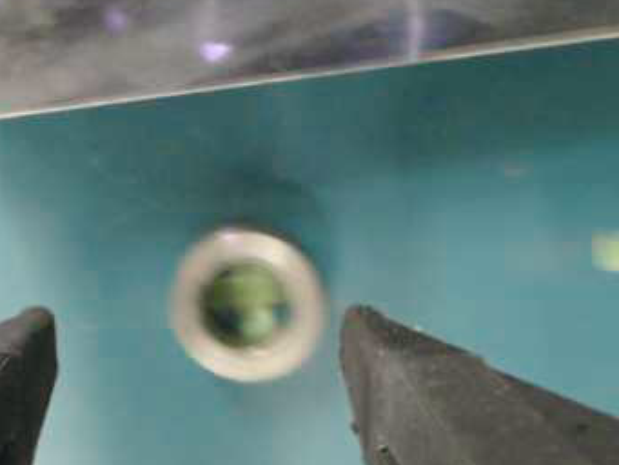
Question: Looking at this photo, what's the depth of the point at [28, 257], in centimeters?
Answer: Roughly 20.1 cm from the viewpoint.

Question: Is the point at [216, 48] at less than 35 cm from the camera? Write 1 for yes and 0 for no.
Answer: 1

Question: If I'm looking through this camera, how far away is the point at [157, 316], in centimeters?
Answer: 20.3 cm from the camera.

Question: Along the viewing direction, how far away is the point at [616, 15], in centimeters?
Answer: About 17.0 cm.

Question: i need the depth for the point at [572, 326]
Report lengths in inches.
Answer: I'd say 8.0 in.

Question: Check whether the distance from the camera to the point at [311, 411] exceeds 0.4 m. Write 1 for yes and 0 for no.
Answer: 0

